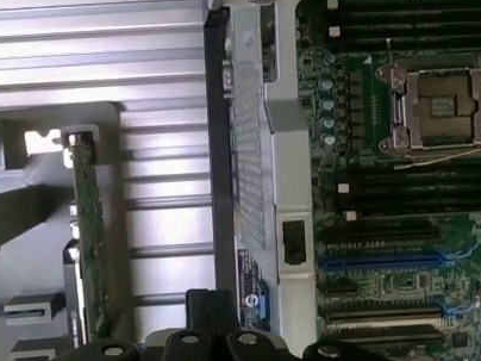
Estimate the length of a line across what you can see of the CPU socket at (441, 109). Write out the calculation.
True size ≈ 7.0 cm
Opposite edges: (439, 63), (444, 154)
Size in pixels = √((444 − 439)² + (154 − 63)²) = 91 px
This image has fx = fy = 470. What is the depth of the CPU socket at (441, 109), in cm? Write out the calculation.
Depth = focal length × true size ÷ size in pixels = 470 × 7.0 ÷ 91 = 36.2 cm
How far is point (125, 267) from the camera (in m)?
0.38
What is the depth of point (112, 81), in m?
0.38
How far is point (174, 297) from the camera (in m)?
0.38
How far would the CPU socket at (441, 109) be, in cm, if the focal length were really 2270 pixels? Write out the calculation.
Depth = focal length × true size ÷ size in pixels = 2270 × 7.0 ÷ 91 = 174.6 cm
